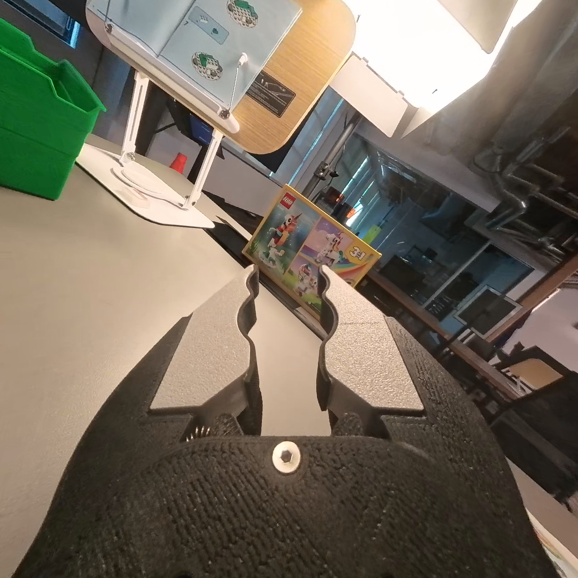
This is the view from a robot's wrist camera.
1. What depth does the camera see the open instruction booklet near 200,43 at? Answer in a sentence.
The camera sees the open instruction booklet near 200,43 at a depth of 13.1 in.
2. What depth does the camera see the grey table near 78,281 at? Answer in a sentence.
The camera sees the grey table near 78,281 at a depth of 7.1 in.
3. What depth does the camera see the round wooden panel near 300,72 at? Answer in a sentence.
The camera sees the round wooden panel near 300,72 at a depth of 13.2 in.
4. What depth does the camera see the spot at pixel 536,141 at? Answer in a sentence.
The camera sees the spot at pixel 536,141 at a depth of 108.2 in.
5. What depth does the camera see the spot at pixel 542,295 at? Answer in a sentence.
The camera sees the spot at pixel 542,295 at a depth of 149.4 in.
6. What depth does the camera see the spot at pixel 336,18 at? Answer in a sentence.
The camera sees the spot at pixel 336,18 at a depth of 13.0 in.
